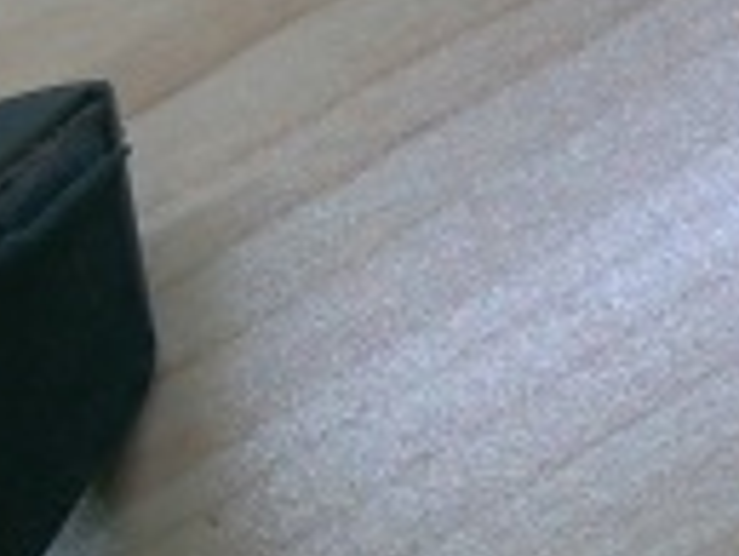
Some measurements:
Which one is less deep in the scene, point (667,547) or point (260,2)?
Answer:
point (667,547)
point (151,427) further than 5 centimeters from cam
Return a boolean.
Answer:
true
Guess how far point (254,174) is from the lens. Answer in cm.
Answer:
10.8 centimeters
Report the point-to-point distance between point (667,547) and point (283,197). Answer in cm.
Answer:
4.2 centimeters
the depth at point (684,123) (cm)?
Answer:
10.2 centimeters
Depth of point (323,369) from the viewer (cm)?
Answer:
10.2 centimeters
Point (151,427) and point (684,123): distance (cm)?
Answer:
4.9 centimeters
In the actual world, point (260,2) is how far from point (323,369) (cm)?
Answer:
3.4 centimeters
